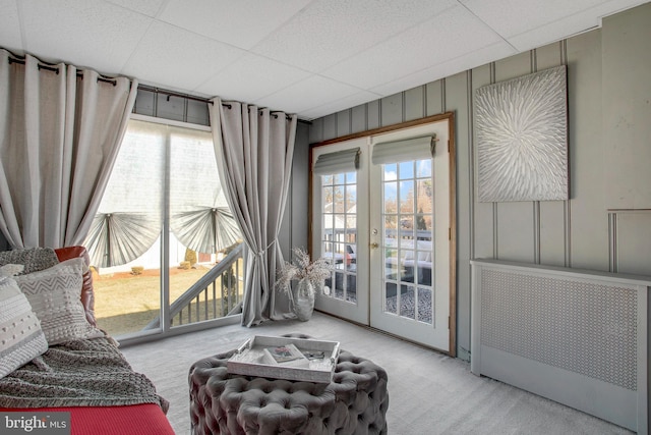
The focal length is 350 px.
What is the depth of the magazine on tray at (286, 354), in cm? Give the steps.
Edge pixels: (264, 356), (308, 360)
Real span ≈ 21.8 cm
Span in the image = √((308 - 264)² + (360 - 356)²) = 44 px
Distance from the camera = focal length × real span / span in the image = 350 × 21.8 / 44 = 173.4 cm
